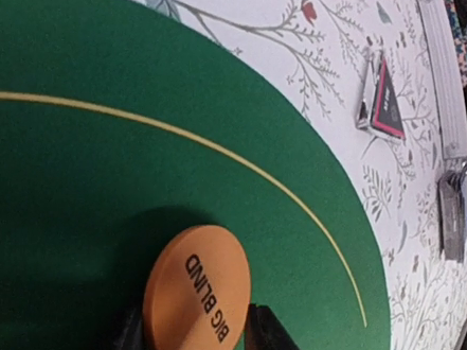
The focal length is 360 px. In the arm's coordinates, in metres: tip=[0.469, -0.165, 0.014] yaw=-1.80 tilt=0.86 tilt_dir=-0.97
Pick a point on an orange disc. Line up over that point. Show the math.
Orange disc: at (198, 291)
Spot straight below the gripper: (190, 319)
Gap right in the picture ~ 0.004 m
Gap up in the picture ~ 0.008 m
Picture right, in the arm's axes = (cos(yaw), sin(yaw)) = (cos(-1.80), sin(-1.80)) = (-0.227, -0.974)
Picture up, in the arm's axes = (-sin(yaw), cos(yaw)) = (0.974, -0.227)
Move = gap right * picture right + gap up * picture up = 0.004 * (-0.227, -0.974) + 0.008 * (0.974, -0.227) = (0.007, -0.006) m
New position = tip + move = (0.469, -0.165) + (0.007, -0.006) = (0.476, -0.171) m
Distance to move = sqrt(0.007**2 + (-0.006)**2) = 0.009 m
Lined up already (within 0.02 m)? 0.009 < 0.02, so yes
